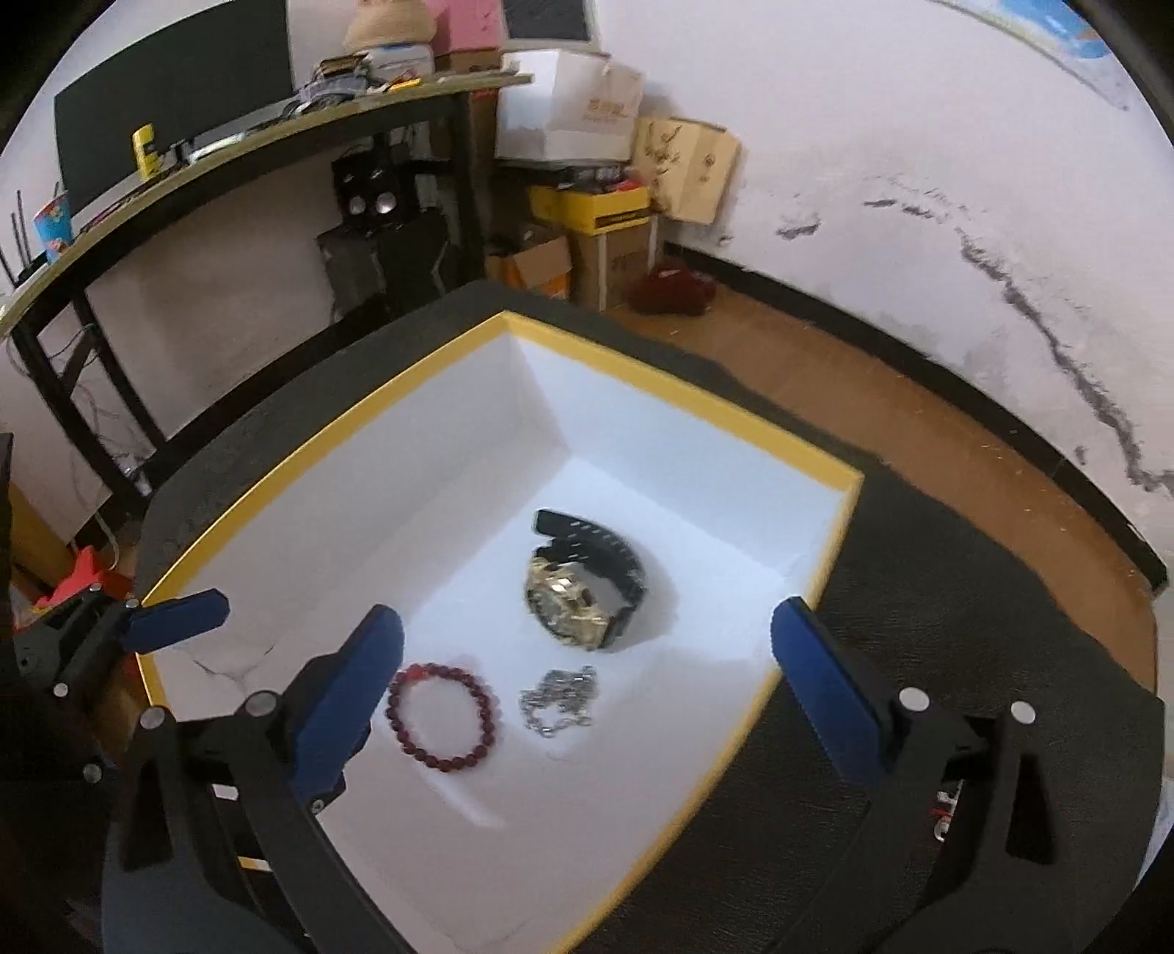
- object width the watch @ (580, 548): 64 mm
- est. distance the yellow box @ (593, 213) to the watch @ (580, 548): 1073 mm
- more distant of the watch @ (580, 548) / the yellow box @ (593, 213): the yellow box
